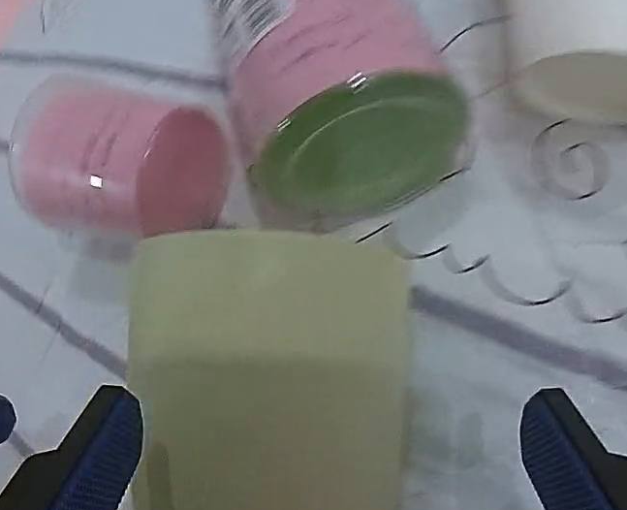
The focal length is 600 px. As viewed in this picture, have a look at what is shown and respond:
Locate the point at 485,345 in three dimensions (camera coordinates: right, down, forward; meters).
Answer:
(0.050, 0.027, 0.170)

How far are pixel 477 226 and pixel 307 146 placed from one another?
0.061 metres

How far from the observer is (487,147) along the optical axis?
188mm

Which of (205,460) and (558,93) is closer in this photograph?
(205,460)

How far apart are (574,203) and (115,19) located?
25.9 centimetres

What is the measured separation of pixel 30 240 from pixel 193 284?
0.192m

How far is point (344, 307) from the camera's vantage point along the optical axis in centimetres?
12.5

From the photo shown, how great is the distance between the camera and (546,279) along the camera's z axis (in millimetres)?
168

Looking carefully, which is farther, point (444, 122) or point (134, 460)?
point (444, 122)

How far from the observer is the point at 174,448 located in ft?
0.434

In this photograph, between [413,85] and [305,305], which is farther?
[413,85]

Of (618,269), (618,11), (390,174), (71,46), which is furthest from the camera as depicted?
(71,46)

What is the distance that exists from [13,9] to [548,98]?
32.85 inches

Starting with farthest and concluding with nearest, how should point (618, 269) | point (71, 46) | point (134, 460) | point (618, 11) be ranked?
point (71, 46), point (618, 269), point (618, 11), point (134, 460)

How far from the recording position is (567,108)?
0.545 ft

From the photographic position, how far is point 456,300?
178mm

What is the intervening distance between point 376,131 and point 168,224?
0.086m

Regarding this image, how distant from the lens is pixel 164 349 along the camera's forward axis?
129 mm

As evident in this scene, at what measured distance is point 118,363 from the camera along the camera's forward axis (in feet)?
0.751

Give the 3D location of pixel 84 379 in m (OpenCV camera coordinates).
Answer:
(-0.096, 0.052, 0.235)

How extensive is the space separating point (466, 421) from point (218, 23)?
14.7 cm

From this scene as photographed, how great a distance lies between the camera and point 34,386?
0.813 ft

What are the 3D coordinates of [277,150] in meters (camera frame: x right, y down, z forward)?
(-0.010, -0.028, 0.159)
